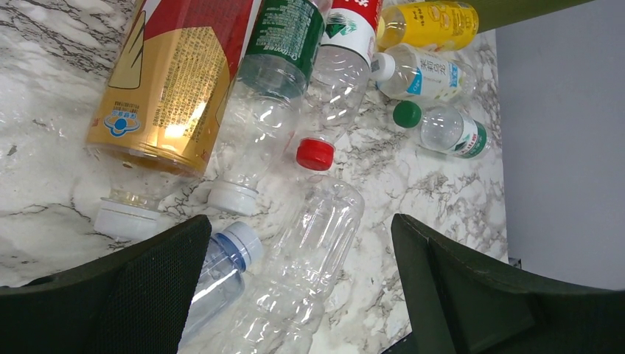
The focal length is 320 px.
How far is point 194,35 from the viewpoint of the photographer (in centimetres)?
17.5

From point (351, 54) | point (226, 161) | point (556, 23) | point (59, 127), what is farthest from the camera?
point (556, 23)

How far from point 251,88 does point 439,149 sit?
1.043 feet

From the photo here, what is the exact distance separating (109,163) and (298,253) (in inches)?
6.88

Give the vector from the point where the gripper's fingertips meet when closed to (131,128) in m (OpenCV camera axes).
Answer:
(-0.085, -0.045, 0.010)

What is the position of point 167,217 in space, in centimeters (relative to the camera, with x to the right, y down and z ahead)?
(-10.5, 2.6, 22.6)

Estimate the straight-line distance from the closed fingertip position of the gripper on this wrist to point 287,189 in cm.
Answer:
15.3

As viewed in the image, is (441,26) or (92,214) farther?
(441,26)

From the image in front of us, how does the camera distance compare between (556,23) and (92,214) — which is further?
(556,23)

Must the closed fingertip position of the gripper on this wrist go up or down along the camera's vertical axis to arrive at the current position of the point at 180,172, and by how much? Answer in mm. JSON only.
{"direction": "up", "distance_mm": 24}

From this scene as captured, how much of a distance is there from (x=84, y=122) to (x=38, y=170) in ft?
0.122

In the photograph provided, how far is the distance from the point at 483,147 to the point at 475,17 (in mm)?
190

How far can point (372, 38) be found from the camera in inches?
11.65

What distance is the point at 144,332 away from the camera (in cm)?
9.2

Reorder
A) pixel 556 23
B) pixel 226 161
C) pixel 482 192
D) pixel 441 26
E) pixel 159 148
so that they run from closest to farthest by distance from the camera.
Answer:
1. pixel 159 148
2. pixel 226 161
3. pixel 441 26
4. pixel 482 192
5. pixel 556 23

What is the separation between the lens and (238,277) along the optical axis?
0.699ft

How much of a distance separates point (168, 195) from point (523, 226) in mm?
809

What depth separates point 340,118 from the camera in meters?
0.308

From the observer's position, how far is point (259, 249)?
233mm

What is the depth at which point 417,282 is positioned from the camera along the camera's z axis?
0.116m

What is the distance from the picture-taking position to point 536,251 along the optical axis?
74.1cm

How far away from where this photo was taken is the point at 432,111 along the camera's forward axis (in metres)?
0.435

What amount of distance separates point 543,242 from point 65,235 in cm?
87.3

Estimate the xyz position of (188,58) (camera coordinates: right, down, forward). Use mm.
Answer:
(-69, -67, 173)

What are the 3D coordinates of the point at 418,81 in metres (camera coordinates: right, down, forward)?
(0.119, -0.116, 0.369)

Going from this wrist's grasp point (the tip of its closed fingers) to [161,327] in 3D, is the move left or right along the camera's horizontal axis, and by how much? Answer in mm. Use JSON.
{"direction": "left", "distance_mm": 42}

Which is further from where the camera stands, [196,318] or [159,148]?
[196,318]
